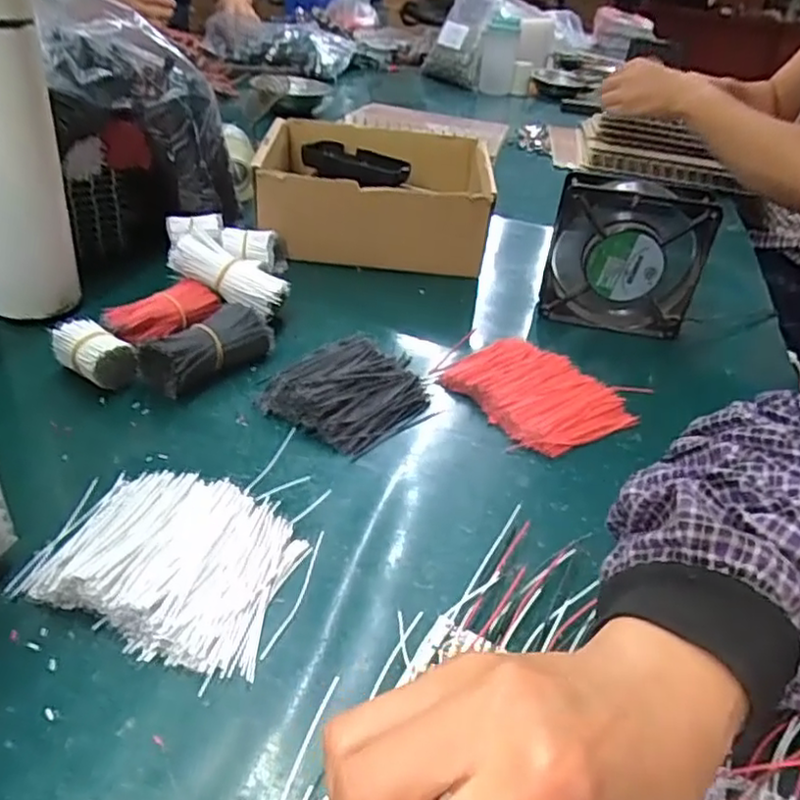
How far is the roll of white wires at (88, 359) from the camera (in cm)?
44.4
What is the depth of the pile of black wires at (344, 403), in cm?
45.3
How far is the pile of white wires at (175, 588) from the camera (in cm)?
32.5
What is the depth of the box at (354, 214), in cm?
67.6
